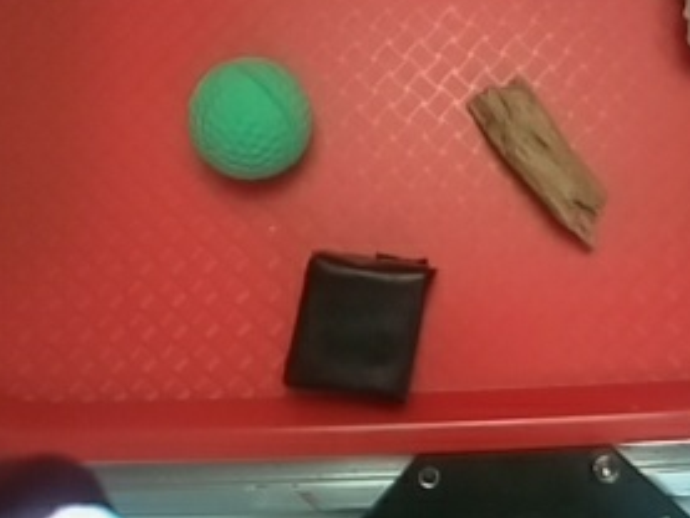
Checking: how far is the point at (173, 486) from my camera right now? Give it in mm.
303

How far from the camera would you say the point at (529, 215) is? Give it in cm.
28.9

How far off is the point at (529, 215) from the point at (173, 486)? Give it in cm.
15.9

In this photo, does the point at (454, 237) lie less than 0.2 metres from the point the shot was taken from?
no

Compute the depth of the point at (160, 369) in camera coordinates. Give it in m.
0.302

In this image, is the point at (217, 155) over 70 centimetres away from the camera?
no

